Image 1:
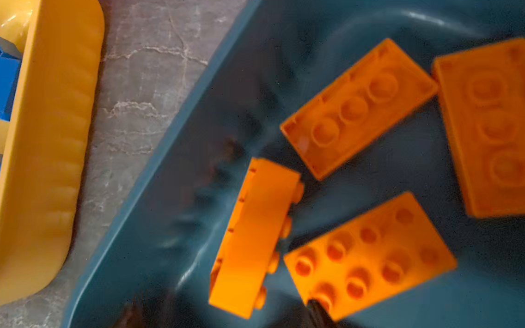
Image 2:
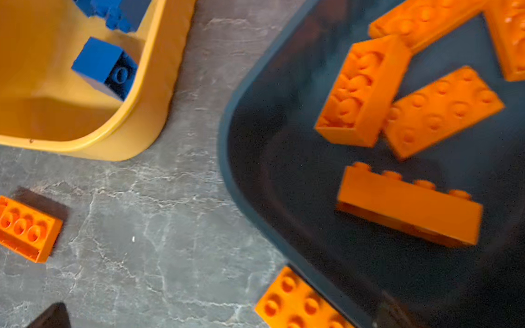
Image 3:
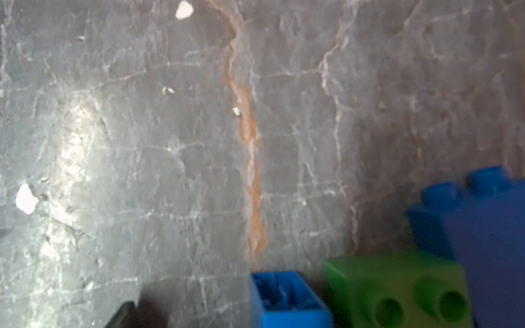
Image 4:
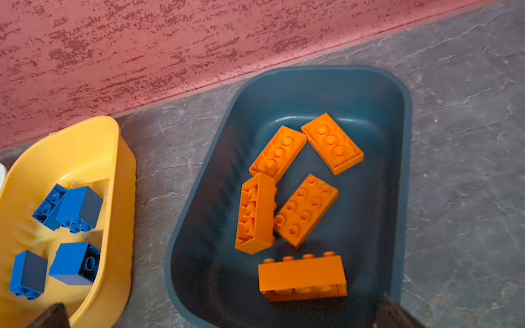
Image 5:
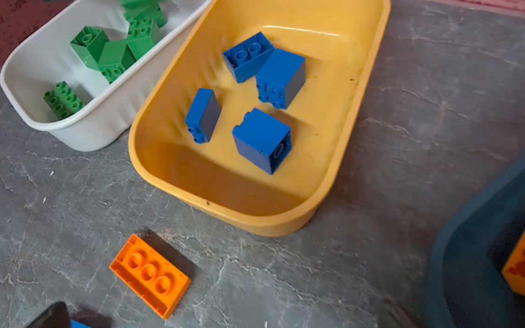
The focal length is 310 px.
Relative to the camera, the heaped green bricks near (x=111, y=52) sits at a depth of 0.337 meters.
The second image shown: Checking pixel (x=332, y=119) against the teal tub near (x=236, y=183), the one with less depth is the teal tub near (x=236, y=183).
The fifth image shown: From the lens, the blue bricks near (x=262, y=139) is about 0.260 meters away.
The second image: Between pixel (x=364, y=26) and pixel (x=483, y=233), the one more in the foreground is pixel (x=483, y=233).
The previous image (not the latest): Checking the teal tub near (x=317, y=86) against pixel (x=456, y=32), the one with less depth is the teal tub near (x=317, y=86).
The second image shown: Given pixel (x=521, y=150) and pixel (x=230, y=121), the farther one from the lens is pixel (x=521, y=150).
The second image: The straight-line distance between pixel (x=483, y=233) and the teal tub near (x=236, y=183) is 0.143 meters.
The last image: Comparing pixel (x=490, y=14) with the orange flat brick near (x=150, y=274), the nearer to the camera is the orange flat brick near (x=150, y=274).
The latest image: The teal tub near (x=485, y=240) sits 0.241 meters from the camera.
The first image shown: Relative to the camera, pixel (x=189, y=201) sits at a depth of 0.153 meters.
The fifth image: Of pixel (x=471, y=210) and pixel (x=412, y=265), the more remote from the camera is pixel (x=412, y=265).
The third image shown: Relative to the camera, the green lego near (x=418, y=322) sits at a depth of 0.090 meters.
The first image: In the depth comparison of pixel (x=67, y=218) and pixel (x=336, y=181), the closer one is pixel (x=336, y=181).
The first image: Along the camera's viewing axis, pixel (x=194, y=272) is 0.177 meters out.
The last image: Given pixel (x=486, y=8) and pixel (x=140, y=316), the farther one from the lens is pixel (x=486, y=8).
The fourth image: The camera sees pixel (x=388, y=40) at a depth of 0.415 meters.
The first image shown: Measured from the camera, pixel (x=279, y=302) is 0.165 meters away.
